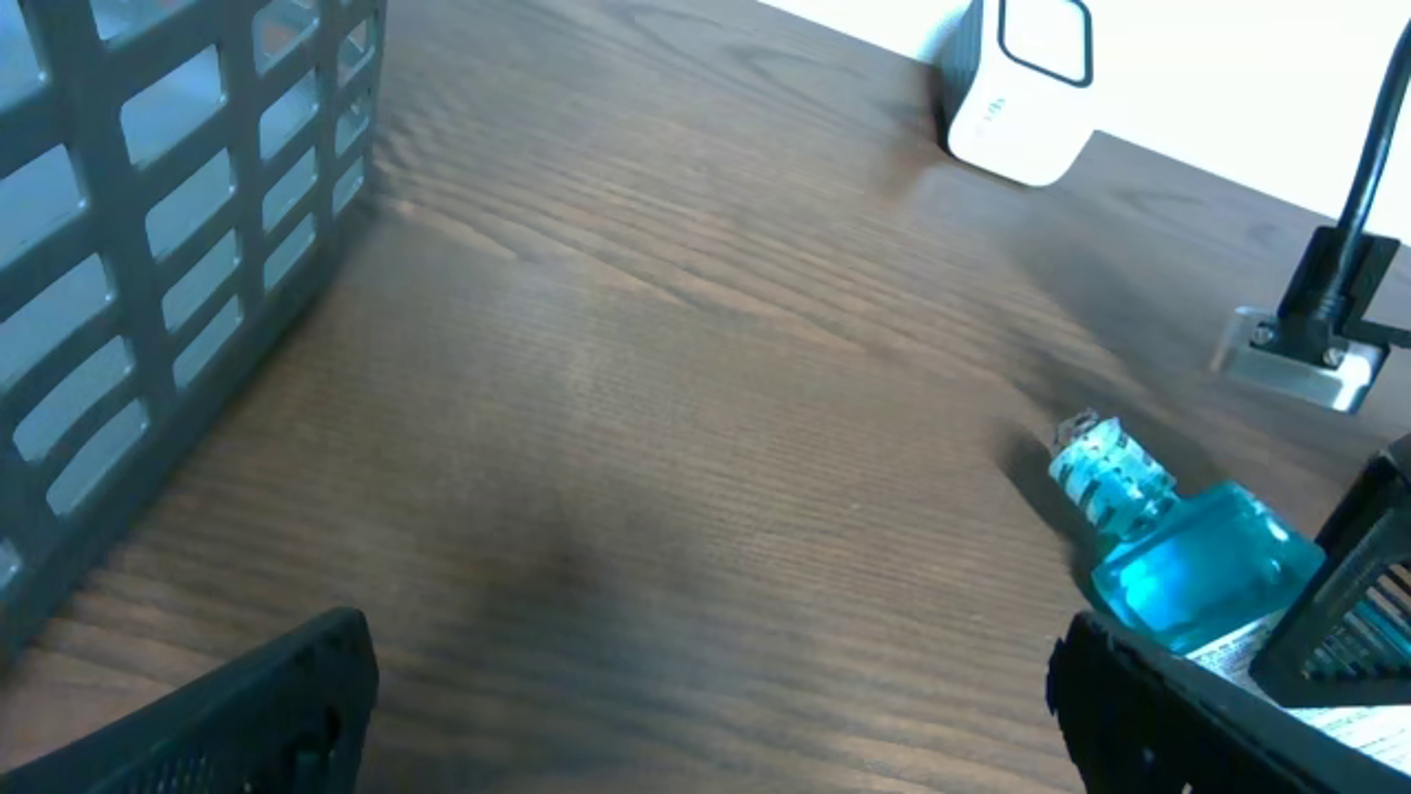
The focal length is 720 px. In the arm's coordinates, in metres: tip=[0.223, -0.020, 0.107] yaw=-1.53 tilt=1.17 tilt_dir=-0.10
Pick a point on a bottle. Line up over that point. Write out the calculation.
Bottle: at (1191, 561)
Going straight down, the gripper lands: below the image
Offset right in the image ~ 0.206 m
Offset up in the image ~ 0.082 m
Image right, in the arm's axes = (cos(yaw), sin(yaw)) = (cos(-1.53), sin(-1.53)) = (0.041, -0.999)
Image up, in the arm's axes = (-sin(yaw), cos(yaw)) = (0.999, 0.041)
Move = offset right * image right + offset up * image up = 0.206 * (0.041, -0.999) + 0.082 * (0.999, 0.041) = (0.090, -0.202) m
New position = tip + move = (0.223, -0.020) + (0.090, -0.202) = (0.313, -0.222) m
Distance to move = sqrt(0.090**2 + (-0.202)**2) = 0.221 m
Already lined up (within 0.02 m)? 0.221 >= 0.02, so no
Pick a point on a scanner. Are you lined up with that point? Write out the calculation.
Scanner: at (1019, 91)
Going straight down, the gripper lands: below the image
Offset right in the image ~ 0.212 m
Offset up in the image ~ 0.379 m
Image right, in the arm's axes = (cos(yaw), sin(yaw)) = (cos(-1.53), sin(-1.53)) = (0.041, -0.999)
Image up, in the arm's axes = (-sin(yaw), cos(yaw)) = (0.999, 0.041)
Move = offset right * image right + offset up * image up = 0.212 * (0.041, -0.999) + 0.379 * (0.999, 0.041) = (0.387, -0.196) m
New position = tip + move = (0.223, -0.020) + (0.387, -0.196) = (0.610, -0.216) m
Distance to move = sqrt(0.387**2 + (-0.196)**2) = 0.434 m
Lined up (within 0.02 m)? 0.434 >= 0.02, so no
